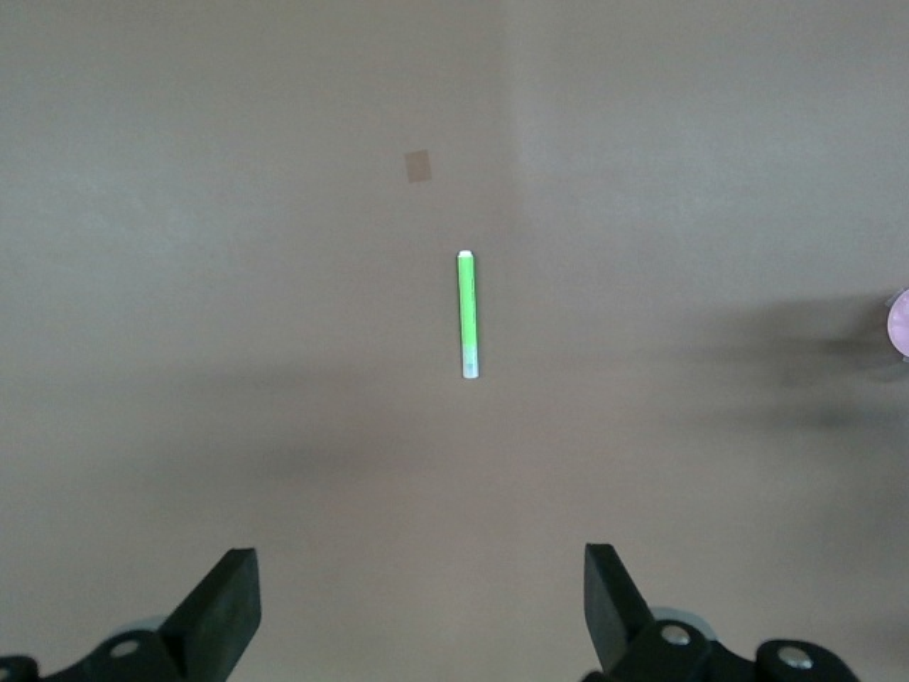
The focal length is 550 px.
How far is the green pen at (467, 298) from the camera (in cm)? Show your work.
True size ≈ 13.4 cm
Edge pixels: (465, 250), (471, 378)
Apparent size = sqrt((471 - 465)^2 + (378 - 250)^2) = 128 px
Depth = focal length * true size / apparent size = 550 * 13.4 / 128 = 57.6 cm
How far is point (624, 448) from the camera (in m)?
0.597
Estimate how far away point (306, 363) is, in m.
0.592
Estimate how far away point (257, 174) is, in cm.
56.3
